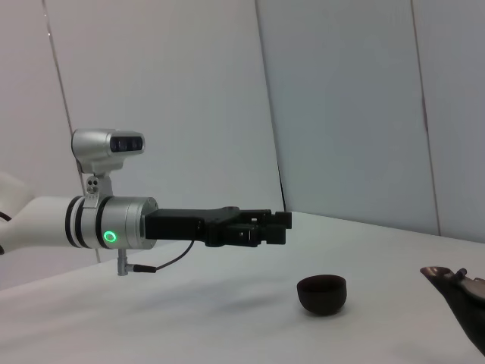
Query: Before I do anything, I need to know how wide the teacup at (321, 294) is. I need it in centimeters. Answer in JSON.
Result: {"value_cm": 5.0}
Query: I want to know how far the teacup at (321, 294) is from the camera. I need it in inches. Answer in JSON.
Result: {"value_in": 18.2}
